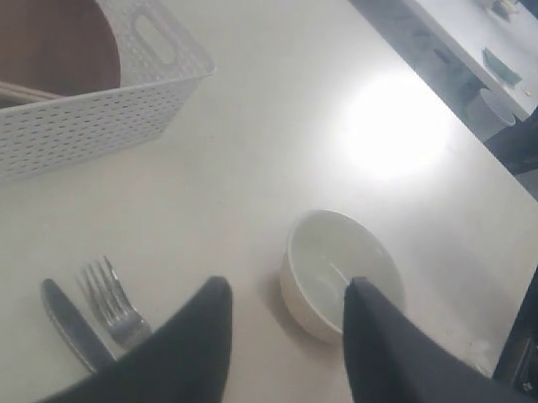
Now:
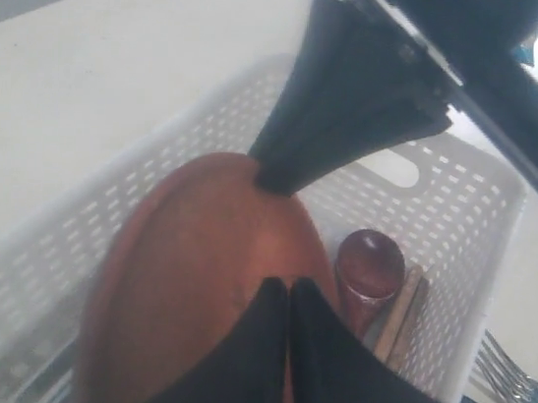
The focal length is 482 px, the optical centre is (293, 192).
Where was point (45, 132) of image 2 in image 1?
out of view
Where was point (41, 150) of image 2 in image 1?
out of view
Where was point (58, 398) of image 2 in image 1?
out of view
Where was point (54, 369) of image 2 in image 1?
out of view
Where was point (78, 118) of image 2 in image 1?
out of view
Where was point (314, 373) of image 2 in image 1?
on the gripper
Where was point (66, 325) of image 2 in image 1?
out of view
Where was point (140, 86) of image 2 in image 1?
out of view
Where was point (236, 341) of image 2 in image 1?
on the gripper
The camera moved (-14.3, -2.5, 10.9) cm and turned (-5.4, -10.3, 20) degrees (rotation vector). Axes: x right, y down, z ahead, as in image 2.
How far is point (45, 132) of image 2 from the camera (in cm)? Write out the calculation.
Match in image 1: out of view, so can't triangulate
Depth by eye ~ 33.1 cm
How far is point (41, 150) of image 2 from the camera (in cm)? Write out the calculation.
Match in image 1: out of view, so can't triangulate
Depth by eye ~ 32.0 cm
